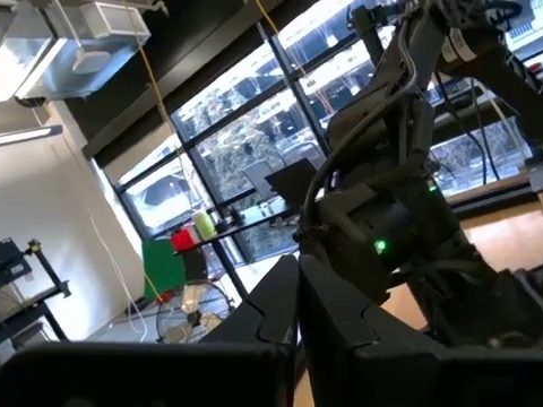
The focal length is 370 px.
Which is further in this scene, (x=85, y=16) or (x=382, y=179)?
(x=85, y=16)

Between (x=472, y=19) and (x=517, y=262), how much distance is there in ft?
1.021

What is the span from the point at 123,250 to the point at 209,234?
240.0cm

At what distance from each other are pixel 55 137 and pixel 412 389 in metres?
5.091

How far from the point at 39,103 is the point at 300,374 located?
184.85 inches

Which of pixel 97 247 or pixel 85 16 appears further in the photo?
pixel 97 247

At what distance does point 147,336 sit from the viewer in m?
3.761

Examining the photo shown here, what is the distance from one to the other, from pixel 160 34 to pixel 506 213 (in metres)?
3.743

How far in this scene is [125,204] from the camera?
4.648m

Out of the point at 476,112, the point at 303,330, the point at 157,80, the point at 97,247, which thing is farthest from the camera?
the point at 97,247

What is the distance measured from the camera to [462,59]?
1.485 feet

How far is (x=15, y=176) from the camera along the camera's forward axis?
393.4 cm

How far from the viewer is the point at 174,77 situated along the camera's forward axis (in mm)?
3688

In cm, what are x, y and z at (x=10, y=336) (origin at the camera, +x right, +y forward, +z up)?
(-208.2, 282.9, -106.1)

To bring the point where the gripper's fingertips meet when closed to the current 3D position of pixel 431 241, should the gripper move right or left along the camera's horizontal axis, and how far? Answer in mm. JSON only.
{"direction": "right", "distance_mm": 108}

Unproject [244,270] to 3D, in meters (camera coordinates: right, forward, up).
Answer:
(-0.283, 3.835, -0.708)

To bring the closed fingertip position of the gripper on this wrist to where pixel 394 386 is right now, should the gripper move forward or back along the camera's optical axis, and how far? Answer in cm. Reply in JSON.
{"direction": "back", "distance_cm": 6.5}

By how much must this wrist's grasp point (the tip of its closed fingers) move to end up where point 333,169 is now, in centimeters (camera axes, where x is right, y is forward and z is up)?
(4.2, 18.9, 4.8)

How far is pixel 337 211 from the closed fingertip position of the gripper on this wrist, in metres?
0.160

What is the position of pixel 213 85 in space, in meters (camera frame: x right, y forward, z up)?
(-0.609, 3.793, 1.227)

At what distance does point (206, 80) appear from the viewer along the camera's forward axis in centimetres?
371.8

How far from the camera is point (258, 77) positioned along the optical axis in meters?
3.583

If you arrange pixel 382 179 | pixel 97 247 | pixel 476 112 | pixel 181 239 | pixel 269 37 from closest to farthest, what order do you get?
pixel 382 179 → pixel 476 112 → pixel 181 239 → pixel 269 37 → pixel 97 247

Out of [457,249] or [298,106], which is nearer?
[457,249]

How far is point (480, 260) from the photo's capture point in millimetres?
276

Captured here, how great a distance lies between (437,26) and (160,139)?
13.437 ft

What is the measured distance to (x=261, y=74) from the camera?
11.677 ft
